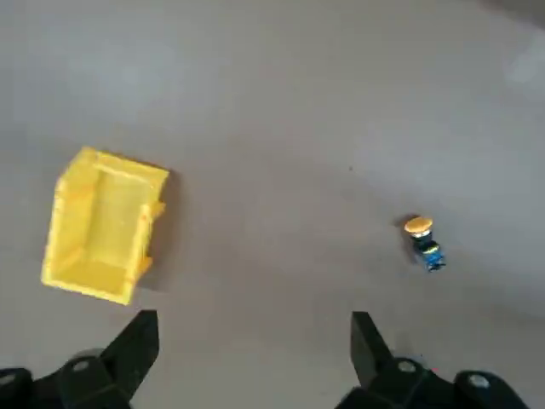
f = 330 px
(1) what's the forward distance to the yellow box near column 101, row 226 from the fingertips along the gripper's axis
Measure in cm.
Solution: 31.9
(2) Is the yellow box near column 101, row 226 located on the left relative to the gripper in this image? True or false?
Solution: true
(3) What direction, left or right, puts the gripper in line with the orange-topped bottle near column 421, row 242?
Solution: right
(4) What is the projected distance from the fingertips to the orange-topped bottle near column 421, row 242 along the approach direction? Measure in cm.
Solution: 32.8
